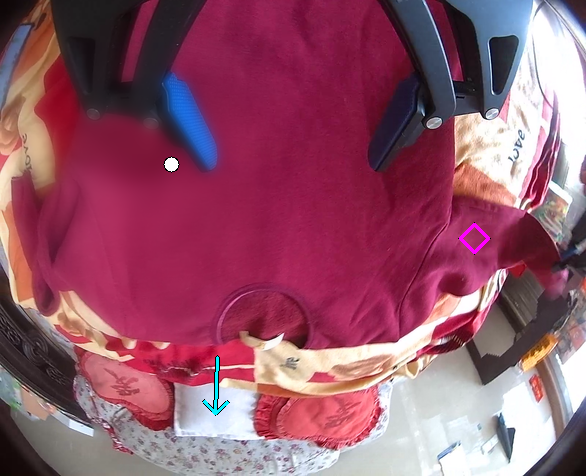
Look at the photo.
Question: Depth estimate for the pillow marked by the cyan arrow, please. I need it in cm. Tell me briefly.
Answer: Roughly 46.8 cm from the viewpoint.

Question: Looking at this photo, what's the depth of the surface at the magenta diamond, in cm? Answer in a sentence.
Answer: It's about 21.9 cm away.

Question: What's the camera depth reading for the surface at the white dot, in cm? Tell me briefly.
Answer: 14.3 cm from the camera.

